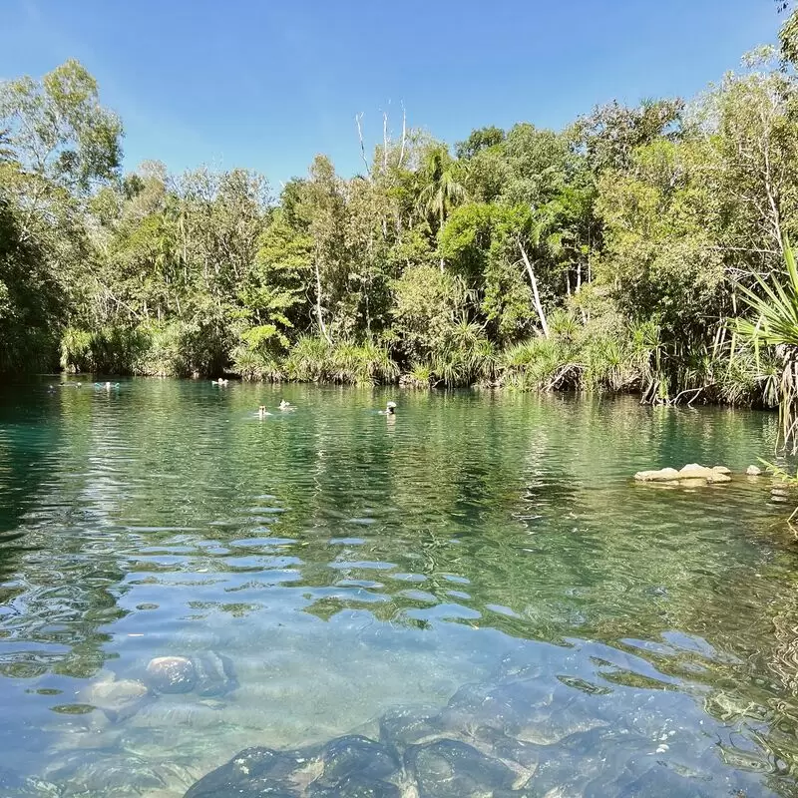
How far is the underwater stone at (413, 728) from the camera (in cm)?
384.4
